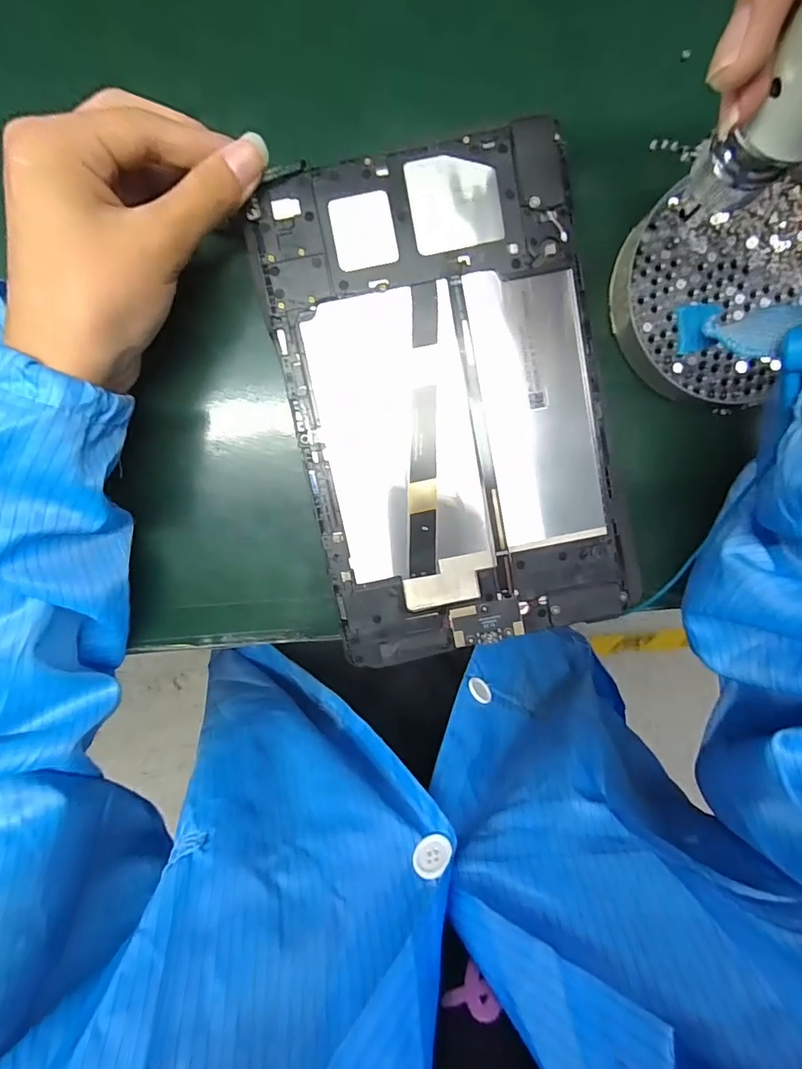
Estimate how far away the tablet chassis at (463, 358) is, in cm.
24.2
